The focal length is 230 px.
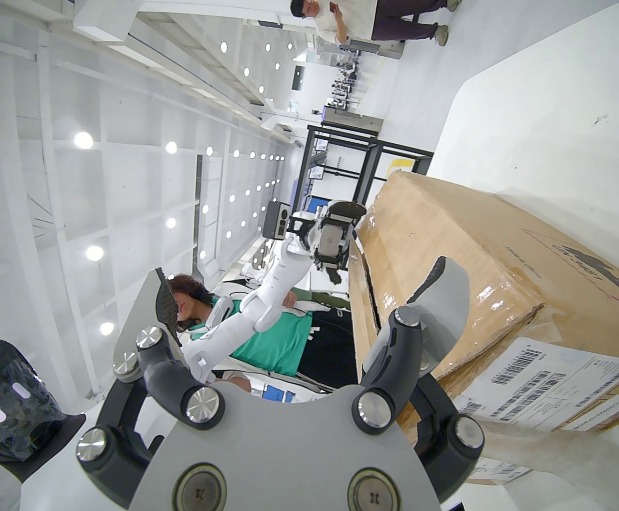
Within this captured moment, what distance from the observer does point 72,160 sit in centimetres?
280.8

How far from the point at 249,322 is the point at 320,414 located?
69.1 cm

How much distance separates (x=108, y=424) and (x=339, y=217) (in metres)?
0.357

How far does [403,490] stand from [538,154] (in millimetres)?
400

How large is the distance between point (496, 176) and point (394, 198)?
0.598ft

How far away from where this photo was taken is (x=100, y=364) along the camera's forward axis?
3817 mm

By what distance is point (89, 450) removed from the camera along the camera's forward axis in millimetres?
54

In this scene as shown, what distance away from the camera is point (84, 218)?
3107 mm

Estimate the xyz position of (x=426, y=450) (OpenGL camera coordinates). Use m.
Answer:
(0.038, -0.061, -0.065)

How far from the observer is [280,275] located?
0.630 m

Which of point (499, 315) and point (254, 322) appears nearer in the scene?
point (499, 315)

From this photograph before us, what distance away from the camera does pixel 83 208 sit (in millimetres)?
3080

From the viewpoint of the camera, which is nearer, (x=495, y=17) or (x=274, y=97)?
(x=495, y=17)

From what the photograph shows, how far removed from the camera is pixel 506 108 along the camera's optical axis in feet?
1.110

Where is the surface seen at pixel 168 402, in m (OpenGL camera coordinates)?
(-0.035, -0.041, -0.060)

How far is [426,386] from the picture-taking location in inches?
3.16

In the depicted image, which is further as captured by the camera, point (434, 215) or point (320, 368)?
point (320, 368)
